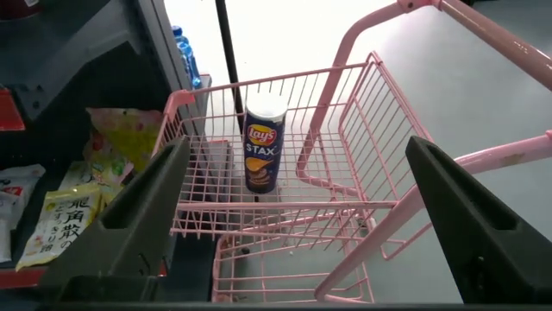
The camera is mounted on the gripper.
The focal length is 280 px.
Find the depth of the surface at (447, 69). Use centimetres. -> About 186.7 centimetres.
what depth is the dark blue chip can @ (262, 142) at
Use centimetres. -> About 42.4 centimetres.
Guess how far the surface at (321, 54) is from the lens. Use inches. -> About 80.6 inches.
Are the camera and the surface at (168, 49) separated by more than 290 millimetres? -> Yes.
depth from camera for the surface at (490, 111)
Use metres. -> About 1.565 metres.
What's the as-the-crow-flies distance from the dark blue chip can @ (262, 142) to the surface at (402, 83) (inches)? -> About 64.4 inches.
